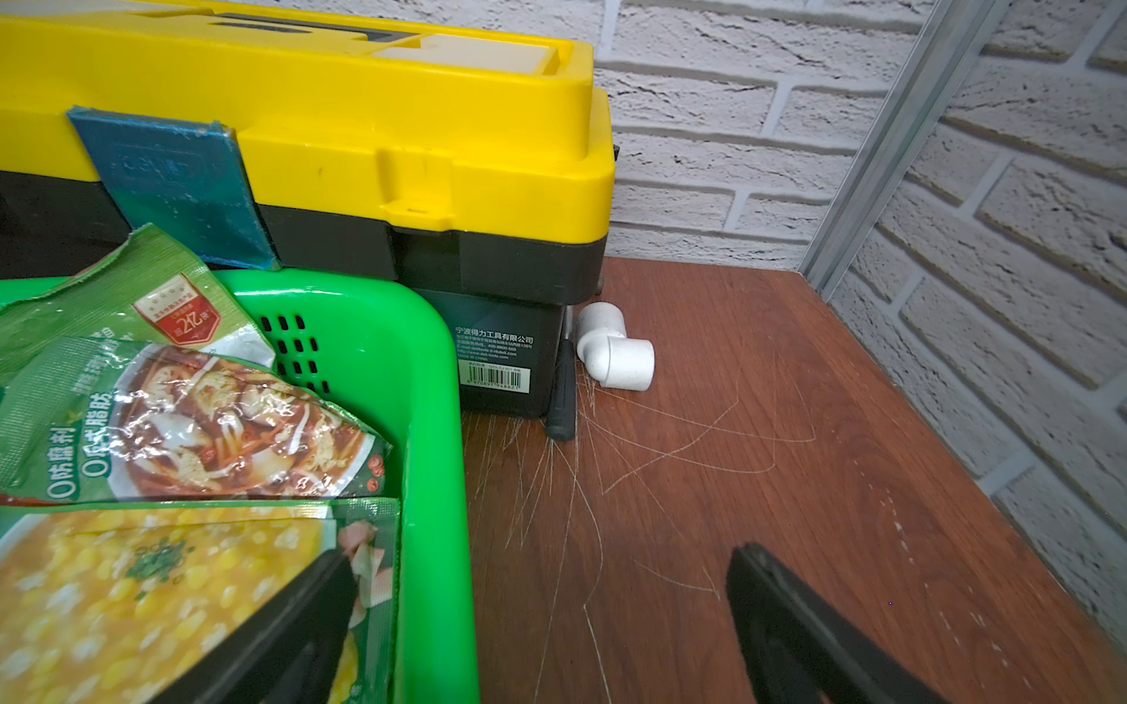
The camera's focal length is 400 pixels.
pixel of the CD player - not in this picture
condiment packets pixel - (183, 421)
pixel of the white pipe elbow - (612, 347)
yellow toolbox (x, y) - (341, 139)
the slim black rod camera depth - 10.5 inches
